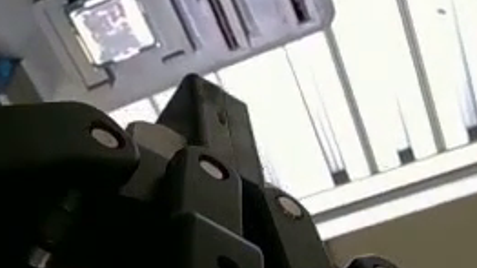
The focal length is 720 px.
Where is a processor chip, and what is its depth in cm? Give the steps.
Pixel: (108, 20)
Edge pixels: (81, 40), (142, 12)
Apparent size = sqrt((142 - 81)**2 + (40 - 12)**2) = 67 px
Physical size ~ 3.4 cm
Depth = focal length * physical size / apparent size = 720 * 3.4 / 67 = 36.5 cm
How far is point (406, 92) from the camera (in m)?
0.39
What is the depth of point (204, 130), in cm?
13.6
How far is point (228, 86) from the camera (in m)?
0.39
